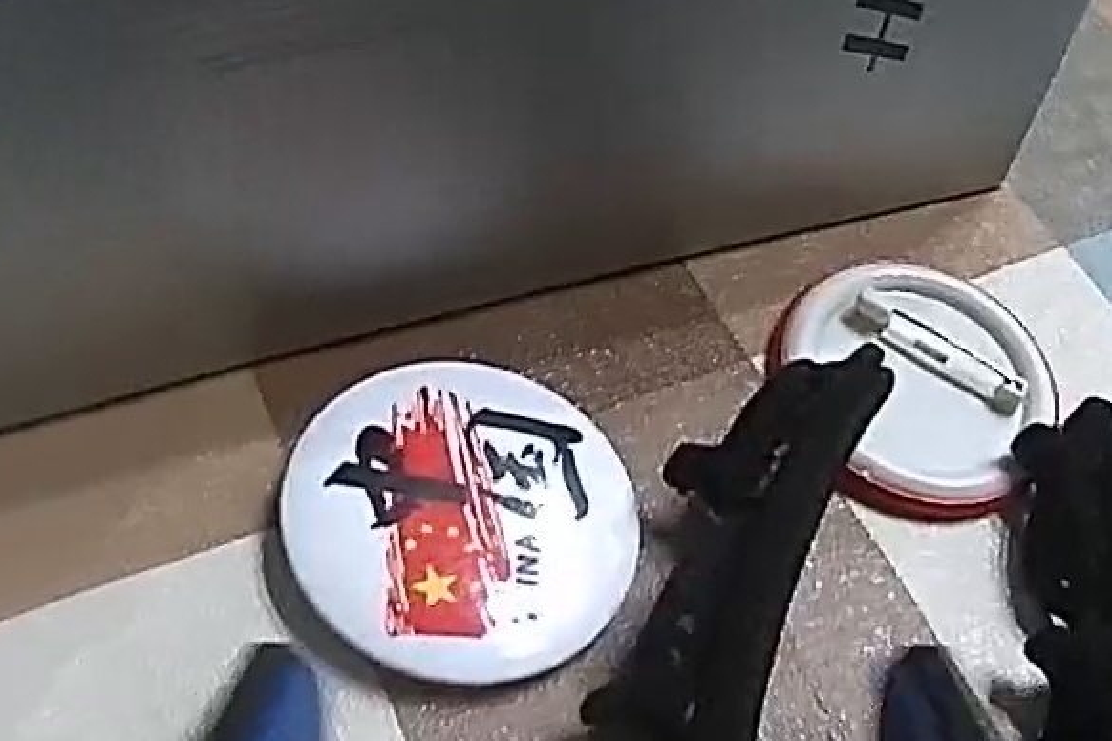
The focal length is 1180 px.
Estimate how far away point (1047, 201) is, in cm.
19.1
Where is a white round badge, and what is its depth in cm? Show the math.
Position in the image: (451, 510)
Edge pixels: (279, 523), (637, 523)
Span in the image = 637 - 279 = 358 px
Real span ~ 4.2 cm
Depth = focal length * real span / span in the image = 1180 * 4.2 / 358 = 13.8 cm
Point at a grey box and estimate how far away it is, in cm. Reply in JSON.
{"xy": [37, 130], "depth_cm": 10.6}
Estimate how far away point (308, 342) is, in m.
0.15
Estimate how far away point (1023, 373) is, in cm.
16.3
